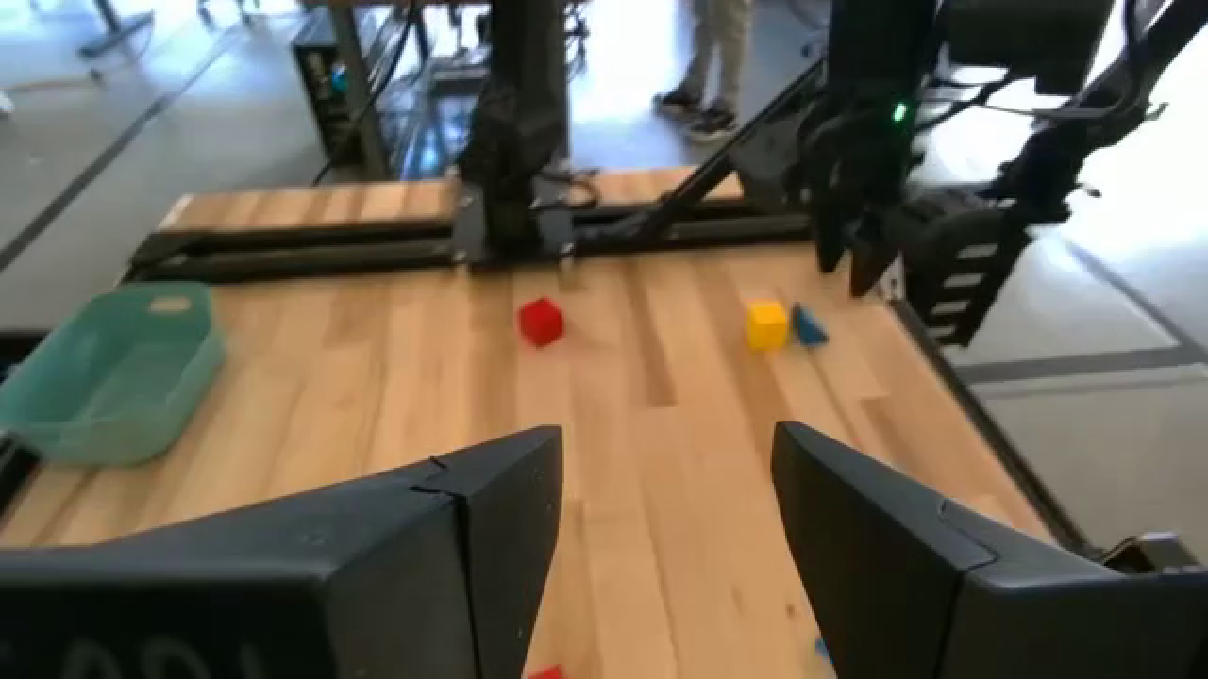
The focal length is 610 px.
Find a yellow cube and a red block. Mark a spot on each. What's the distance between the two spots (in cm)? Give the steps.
Yellow cube: pixel (765, 312), depth ≈ 54.9 cm
Red block: pixel (538, 314), depth ≈ 54.7 cm
Gap across the image ≈ 20.3 cm
Depth gap = 54.9 - 54.7 = 0.2 cm
Total distance = √(gap across the image² + depth gap²) = √(20.3² + 0.2²) = 20.3 cm
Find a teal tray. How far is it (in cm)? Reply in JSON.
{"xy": [102, 395], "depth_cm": 49.8}
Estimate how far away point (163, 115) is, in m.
3.003
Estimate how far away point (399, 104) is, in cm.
259.4
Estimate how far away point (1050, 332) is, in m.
1.876
